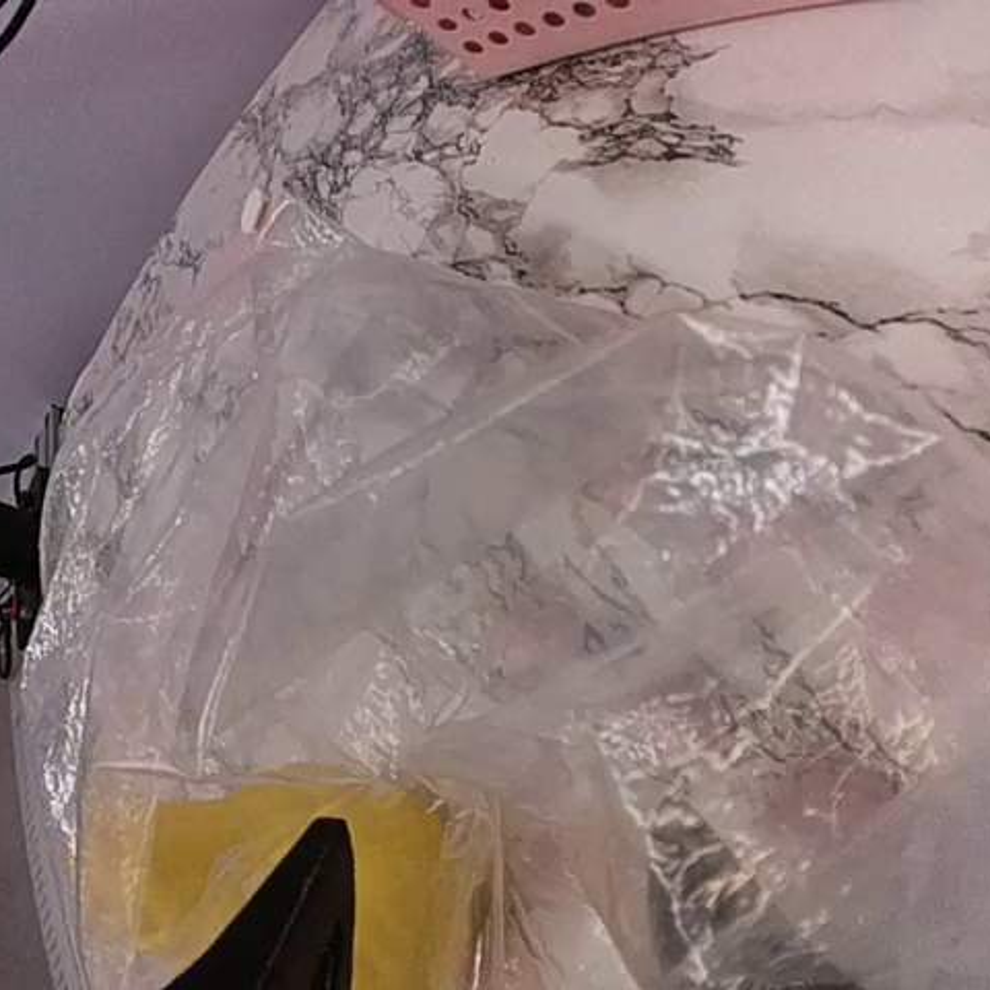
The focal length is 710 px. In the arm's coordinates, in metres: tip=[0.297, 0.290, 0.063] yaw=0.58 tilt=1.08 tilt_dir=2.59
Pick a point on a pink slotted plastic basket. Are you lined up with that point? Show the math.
Pink slotted plastic basket: pixel (498, 36)
Spot straight below the gripper: (665, 832)
Gap right in the picture ≈ -0.013 m
Gap up in the picture ≈ 0.273 m
Picture right, in the arm's axes = (cos(yaw), sin(yaw)) = (cos(0.58), sin(0.58)) = (0.836, 0.548)
Picture up, in the arm's axes = (-sin(yaw), cos(yaw)) = (-0.548, 0.836)
Move = gap right * picture right + gap up * picture up = -0.013 * (0.836, 0.548) + 0.273 * (-0.548, 0.836) = (-0.160, 0.221) m
Target = tip + move = (0.297, 0.290) + (-0.160, 0.221) = (0.137, 0.511) m
Length of the move = sqrt((-0.160)^2 + 0.221^2) = 0.273 m
Lined up (within 0.02 m)? 0.273 >= 0.02, so no
